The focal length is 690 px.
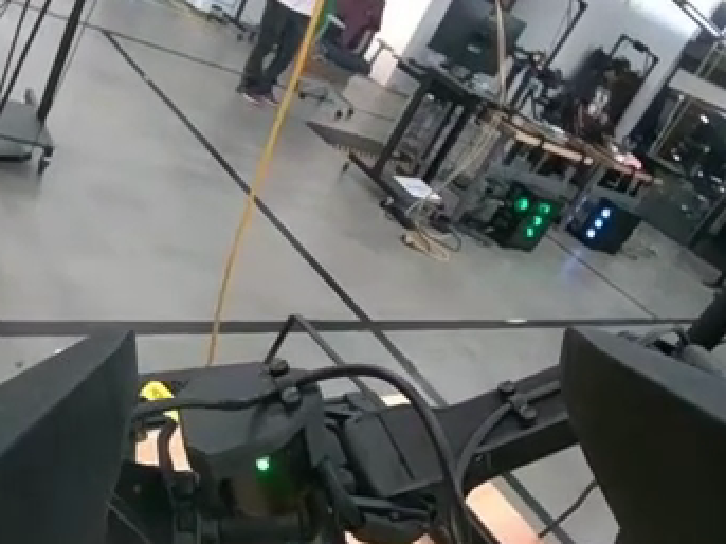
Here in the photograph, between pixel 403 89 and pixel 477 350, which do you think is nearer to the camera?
pixel 477 350

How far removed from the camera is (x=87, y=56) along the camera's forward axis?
4.31 meters

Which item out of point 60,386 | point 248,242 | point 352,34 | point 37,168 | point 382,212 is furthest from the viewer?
point 352,34

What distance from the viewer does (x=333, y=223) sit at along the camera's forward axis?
397.7 cm

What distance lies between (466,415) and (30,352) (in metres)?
1.80

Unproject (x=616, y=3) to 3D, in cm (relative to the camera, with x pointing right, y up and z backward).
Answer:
(188.9, 201.8, -523.8)

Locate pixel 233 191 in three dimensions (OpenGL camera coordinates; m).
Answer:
(-0.701, 0.434, -3.635)

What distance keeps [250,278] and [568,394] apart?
2.89 metres

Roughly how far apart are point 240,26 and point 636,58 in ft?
10.23

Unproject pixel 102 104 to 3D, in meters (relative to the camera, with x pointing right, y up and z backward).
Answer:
(-1.480, 0.949, -3.727)

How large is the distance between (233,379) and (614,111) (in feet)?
17.74

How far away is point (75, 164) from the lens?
2.99m

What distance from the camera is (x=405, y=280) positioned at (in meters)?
3.79

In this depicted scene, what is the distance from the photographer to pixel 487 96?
4.34m

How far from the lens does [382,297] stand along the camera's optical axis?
3.47m

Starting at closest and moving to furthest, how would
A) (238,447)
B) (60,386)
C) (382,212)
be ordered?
(60,386), (238,447), (382,212)

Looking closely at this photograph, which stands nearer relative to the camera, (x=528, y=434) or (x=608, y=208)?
(x=528, y=434)

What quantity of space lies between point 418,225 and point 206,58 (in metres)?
2.30

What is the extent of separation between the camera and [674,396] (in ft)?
0.28

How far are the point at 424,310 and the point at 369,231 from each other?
2.518 feet

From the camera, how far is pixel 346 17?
17.783 ft

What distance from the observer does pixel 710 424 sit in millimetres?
80
